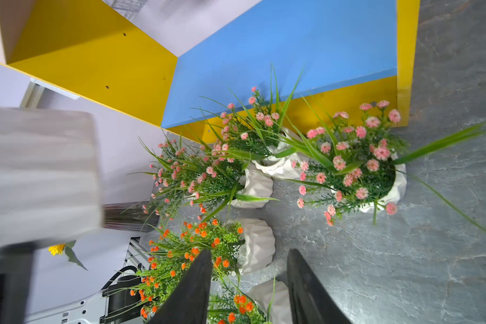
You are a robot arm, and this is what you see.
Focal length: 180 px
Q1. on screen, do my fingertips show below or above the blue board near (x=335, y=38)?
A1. Below.

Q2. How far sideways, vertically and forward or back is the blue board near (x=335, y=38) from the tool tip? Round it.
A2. 0.10m right, 0.11m up, 0.19m forward.

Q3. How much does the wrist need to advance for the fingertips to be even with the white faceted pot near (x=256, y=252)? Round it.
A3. Approx. 0.14m.

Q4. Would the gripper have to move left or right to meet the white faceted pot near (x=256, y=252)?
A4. Right.

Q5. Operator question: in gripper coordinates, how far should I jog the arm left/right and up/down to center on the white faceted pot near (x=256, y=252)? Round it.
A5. 0.01m right, 0.18m down.

